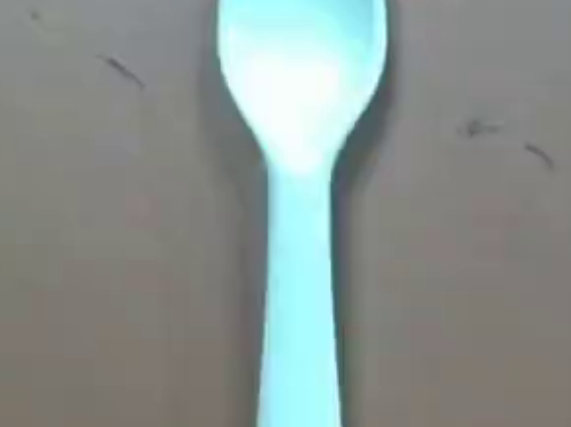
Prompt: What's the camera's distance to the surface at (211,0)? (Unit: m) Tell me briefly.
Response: Somewhere near 0.16 metres.

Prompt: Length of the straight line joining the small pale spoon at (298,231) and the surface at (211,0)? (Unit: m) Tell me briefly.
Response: 0.05 metres

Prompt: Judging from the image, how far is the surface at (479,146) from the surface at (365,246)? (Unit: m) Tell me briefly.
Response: They're about 0.03 metres apart.

